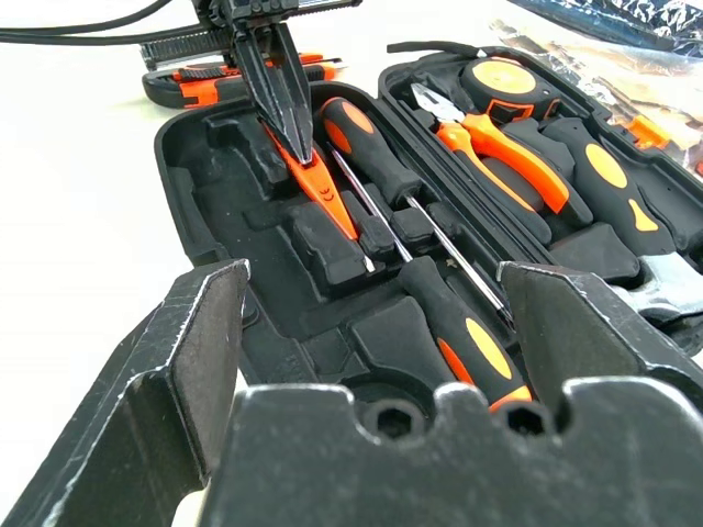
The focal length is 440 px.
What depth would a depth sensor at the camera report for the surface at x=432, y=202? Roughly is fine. Roughly 246 millimetres from the viewpoint.
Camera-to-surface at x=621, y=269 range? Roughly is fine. Looks like 230 millimetres.
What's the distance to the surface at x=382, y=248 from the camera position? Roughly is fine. Depth: 219 millimetres.
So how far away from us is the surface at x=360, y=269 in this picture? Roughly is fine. The depth is 214 millimetres.
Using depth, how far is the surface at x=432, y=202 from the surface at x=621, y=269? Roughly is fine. Somewhere around 106 millimetres.
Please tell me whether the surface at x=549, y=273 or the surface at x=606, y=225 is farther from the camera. The surface at x=606, y=225, by depth.
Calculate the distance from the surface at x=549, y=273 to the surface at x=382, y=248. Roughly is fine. It comes to 140 millimetres.
